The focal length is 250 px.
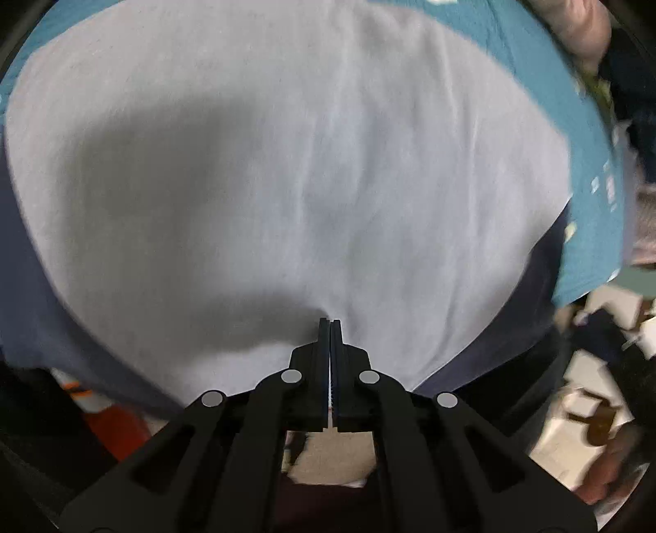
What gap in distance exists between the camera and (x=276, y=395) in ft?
0.216

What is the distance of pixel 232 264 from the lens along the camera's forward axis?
10.6 centimetres

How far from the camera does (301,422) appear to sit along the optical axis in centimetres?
6.3

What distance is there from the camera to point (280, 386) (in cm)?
7.0

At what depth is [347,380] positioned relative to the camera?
0.078 metres
